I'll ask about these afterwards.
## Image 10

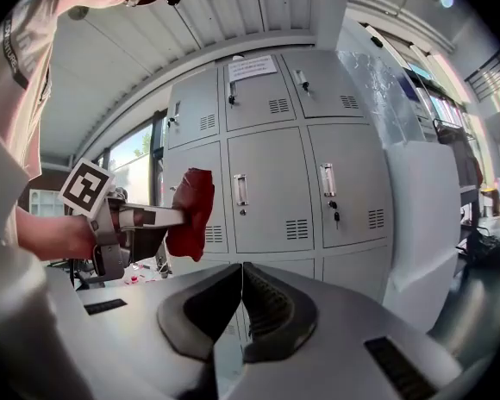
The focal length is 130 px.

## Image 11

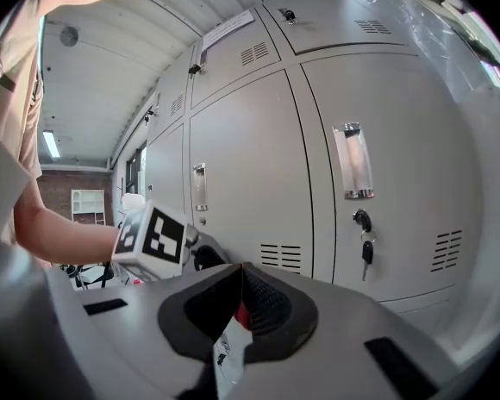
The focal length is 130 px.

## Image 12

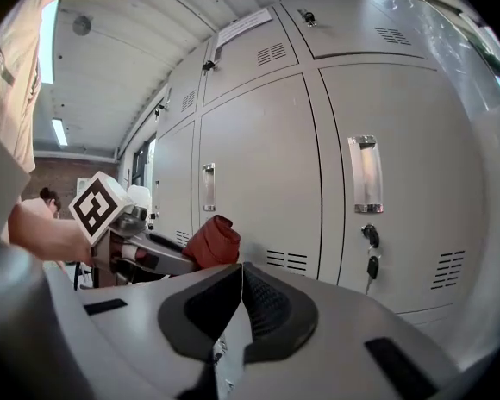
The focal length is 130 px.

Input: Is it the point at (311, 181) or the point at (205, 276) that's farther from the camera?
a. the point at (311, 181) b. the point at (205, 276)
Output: a
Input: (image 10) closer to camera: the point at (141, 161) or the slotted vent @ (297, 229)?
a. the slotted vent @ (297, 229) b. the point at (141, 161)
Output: a
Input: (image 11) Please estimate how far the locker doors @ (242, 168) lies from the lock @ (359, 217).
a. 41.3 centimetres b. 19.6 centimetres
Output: b
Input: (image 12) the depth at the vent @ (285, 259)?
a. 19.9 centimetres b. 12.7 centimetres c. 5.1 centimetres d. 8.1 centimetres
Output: a
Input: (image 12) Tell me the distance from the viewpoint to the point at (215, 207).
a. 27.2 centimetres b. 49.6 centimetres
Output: a
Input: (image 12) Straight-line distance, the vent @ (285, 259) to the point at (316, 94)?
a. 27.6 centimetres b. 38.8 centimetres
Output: a
